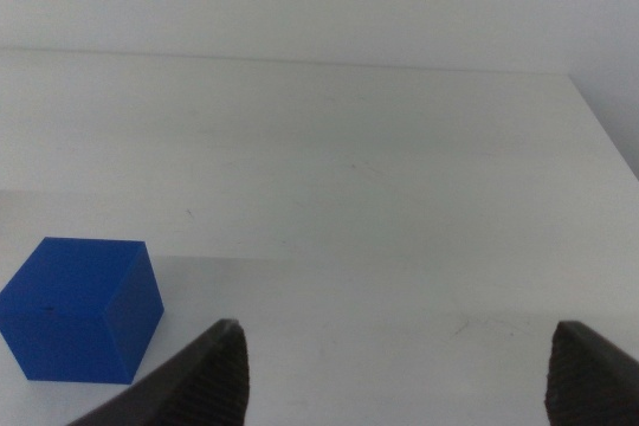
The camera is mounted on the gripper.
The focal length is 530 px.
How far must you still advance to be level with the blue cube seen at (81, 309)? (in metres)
0.108m
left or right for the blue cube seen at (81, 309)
Left
